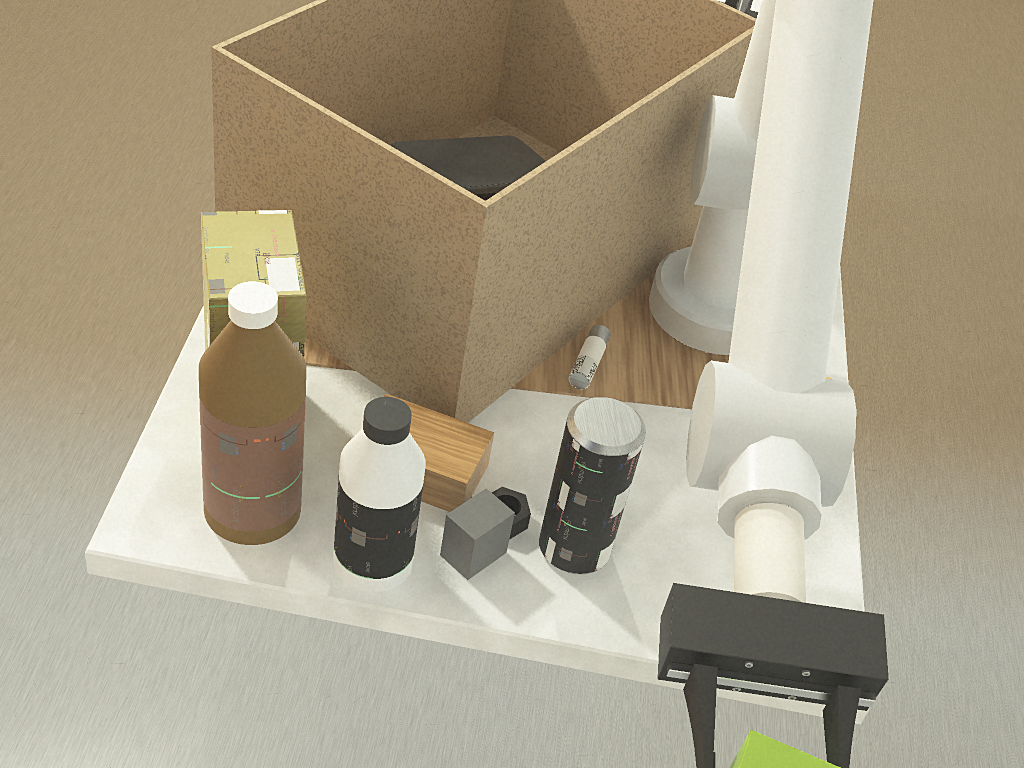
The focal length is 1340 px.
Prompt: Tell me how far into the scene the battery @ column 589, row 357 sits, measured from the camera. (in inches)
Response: 43.1 inches.

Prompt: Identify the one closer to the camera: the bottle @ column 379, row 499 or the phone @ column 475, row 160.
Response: The bottle.

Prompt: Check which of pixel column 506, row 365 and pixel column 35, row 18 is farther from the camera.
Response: Pixel column 35, row 18.

